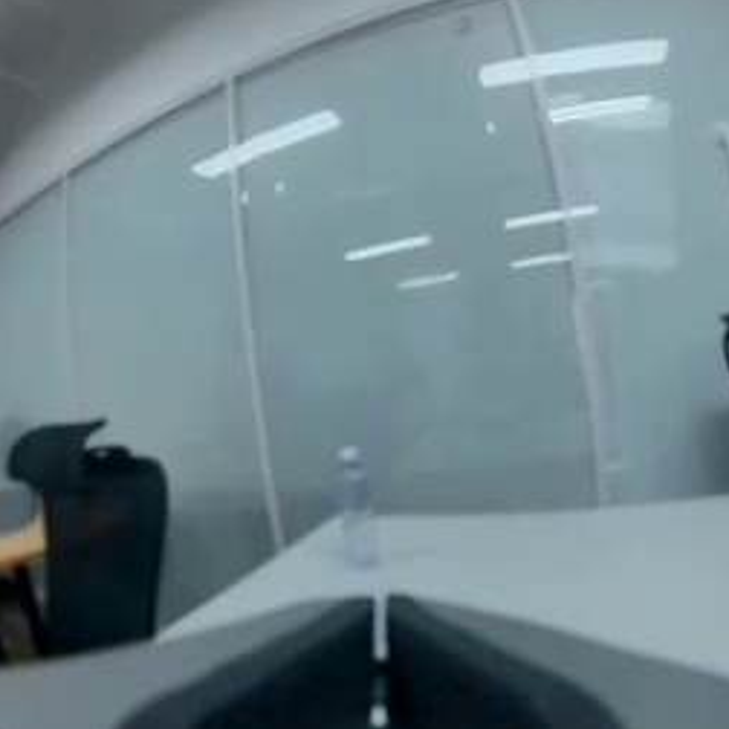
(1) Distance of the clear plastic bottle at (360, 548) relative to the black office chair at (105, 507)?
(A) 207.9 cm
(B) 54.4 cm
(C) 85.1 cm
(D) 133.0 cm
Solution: (B)
